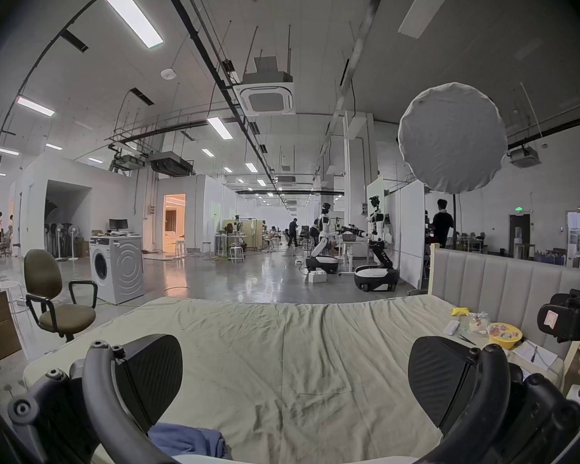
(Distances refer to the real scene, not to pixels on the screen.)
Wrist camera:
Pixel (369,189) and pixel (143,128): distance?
around 8.19 m

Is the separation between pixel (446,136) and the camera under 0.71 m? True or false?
false

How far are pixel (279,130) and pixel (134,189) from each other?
around 6.07 m

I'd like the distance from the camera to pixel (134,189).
around 6.13 m

